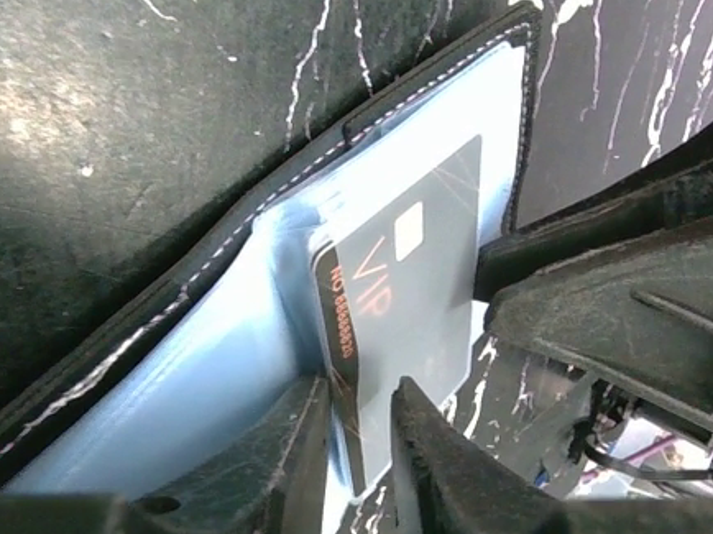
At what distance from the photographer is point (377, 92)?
0.428ft

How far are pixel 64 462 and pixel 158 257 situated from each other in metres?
0.035

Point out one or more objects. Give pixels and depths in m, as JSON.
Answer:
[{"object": "black card marked VIP", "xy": [419, 278], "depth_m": 0.147}]

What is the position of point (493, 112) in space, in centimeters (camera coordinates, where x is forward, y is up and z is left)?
(14.6, 3.4, -3.1)

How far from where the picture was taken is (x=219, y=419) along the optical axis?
0.119 m

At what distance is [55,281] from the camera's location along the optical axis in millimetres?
93

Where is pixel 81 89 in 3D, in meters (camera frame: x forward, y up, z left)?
(0.086, 0.023, 0.036)

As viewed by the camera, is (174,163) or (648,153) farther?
(648,153)

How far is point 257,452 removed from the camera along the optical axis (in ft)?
0.313

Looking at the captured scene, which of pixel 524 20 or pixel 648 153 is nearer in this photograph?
pixel 524 20

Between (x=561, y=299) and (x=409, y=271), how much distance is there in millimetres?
39

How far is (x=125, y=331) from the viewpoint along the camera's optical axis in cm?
10.0

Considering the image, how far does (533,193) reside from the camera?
0.205m

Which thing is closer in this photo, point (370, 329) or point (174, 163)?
point (174, 163)

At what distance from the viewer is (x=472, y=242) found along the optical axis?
0.161 meters

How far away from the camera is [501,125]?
0.495 ft

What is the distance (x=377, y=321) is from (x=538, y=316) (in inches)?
1.67

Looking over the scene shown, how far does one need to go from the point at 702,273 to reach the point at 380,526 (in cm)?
13.4
